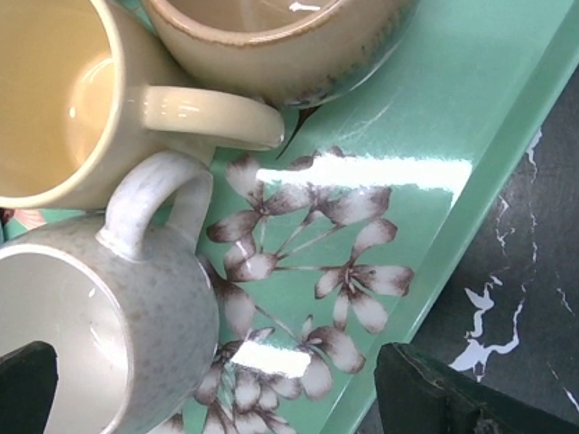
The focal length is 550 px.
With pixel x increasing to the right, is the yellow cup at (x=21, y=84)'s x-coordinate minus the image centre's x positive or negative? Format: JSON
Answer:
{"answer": "negative"}
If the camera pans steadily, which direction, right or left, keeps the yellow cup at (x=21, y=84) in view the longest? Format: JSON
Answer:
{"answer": "left"}
